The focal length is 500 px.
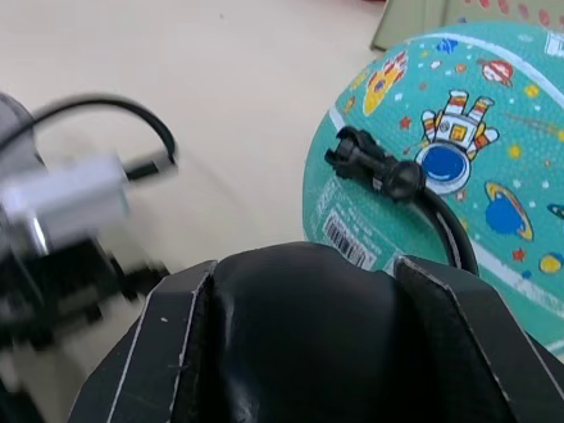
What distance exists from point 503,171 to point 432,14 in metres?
0.363

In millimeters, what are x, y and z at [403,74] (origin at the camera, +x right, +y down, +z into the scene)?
(52, -59, 223)

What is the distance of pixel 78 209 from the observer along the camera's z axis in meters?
0.185

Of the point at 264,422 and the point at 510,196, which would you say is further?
the point at 510,196

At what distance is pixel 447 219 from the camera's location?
0.598 feet

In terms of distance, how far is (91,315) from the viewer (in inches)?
8.51

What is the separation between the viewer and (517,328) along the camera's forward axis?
6.7cm

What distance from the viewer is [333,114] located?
247 mm

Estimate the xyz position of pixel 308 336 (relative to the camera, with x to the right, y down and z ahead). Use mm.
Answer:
(4, 19, 74)

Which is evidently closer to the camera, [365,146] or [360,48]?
[365,146]

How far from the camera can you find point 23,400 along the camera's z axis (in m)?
0.182

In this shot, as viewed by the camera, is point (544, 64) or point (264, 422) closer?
point (264, 422)

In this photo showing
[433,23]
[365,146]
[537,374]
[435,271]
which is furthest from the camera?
[433,23]

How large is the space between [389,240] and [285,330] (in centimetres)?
14.4

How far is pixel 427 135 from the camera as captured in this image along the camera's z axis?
8.04 inches

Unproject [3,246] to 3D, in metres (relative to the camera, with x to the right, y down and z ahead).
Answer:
(-0.111, 0.014, 0.191)

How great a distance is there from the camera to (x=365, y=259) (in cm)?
22.3

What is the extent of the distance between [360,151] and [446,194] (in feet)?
0.128

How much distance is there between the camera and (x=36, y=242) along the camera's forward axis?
182 mm

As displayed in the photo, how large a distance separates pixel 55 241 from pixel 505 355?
0.167 m

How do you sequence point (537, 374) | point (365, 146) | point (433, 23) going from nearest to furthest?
point (537, 374), point (365, 146), point (433, 23)

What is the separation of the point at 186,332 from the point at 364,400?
2.7 cm
